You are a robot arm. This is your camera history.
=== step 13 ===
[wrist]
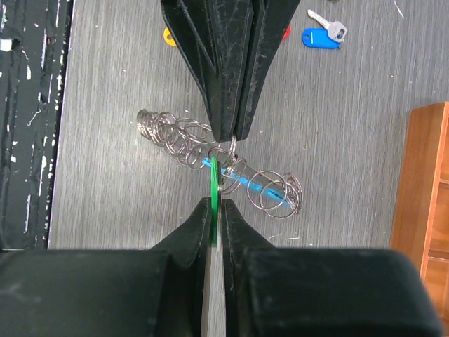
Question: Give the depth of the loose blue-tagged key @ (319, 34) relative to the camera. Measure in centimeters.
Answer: Approximately 32.0 centimeters.

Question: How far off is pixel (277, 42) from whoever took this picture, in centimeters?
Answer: The depth is 11.7 centimeters.

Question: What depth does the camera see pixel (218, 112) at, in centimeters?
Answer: About 13.5 centimeters.

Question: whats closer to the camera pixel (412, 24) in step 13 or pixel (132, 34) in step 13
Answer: Pixel (132, 34) in step 13, it seems.

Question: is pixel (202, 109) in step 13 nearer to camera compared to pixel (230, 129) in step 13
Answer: No

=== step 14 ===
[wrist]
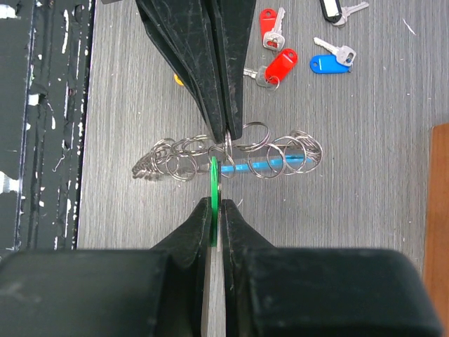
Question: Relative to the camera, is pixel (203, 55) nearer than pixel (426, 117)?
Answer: Yes

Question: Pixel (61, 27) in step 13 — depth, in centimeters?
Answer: It's roughly 28.1 centimeters from the lens.

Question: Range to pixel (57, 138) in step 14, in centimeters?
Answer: 30.0 centimeters or so.

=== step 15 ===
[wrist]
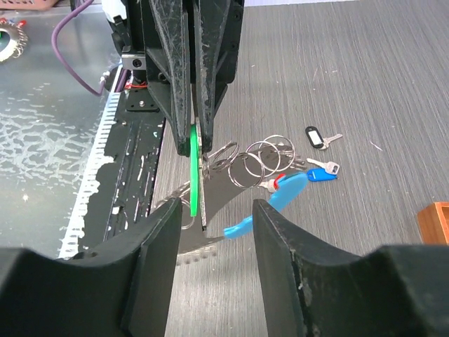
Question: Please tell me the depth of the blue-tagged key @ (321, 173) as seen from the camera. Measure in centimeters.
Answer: 44.4 centimeters or so.

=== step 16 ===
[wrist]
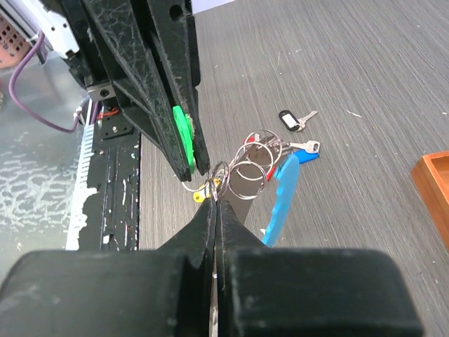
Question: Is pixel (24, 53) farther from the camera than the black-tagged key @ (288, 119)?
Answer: Yes

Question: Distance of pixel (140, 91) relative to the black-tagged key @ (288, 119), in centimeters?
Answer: Roughly 36.4 centimeters in a straight line.

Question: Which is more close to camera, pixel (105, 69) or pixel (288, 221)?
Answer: That would be pixel (105, 69).

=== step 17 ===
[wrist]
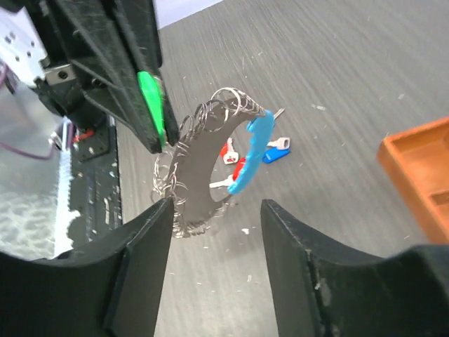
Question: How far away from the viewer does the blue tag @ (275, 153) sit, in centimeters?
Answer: I'd estimate 43.8 centimeters.

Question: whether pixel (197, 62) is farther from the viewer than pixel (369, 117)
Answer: Yes

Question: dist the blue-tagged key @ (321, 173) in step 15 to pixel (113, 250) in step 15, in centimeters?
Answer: Around 41.4 centimeters.

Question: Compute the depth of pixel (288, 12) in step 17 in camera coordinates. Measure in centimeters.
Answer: The camera is 60.1 centimeters from pixel (288, 12) in step 17.

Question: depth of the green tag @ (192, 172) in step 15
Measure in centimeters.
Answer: Around 12.1 centimeters.

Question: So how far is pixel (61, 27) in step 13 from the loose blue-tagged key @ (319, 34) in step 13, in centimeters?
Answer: The distance is about 28.2 centimeters.

